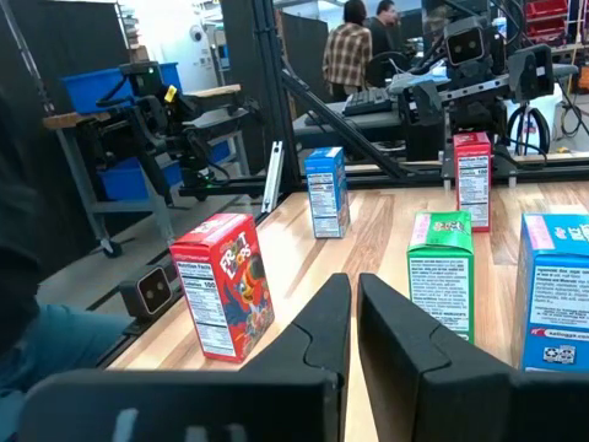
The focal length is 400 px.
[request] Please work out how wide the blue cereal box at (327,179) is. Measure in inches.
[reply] 2.2 inches
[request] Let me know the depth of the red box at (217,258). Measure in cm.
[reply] 32.9 centimetres
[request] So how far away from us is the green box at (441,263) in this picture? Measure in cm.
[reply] 25.7 centimetres
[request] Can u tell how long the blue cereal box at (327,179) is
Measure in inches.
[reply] 5.0 inches
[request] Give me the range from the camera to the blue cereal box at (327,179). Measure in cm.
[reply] 55.2 centimetres
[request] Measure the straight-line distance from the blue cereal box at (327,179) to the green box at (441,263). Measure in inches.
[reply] 12.4 inches
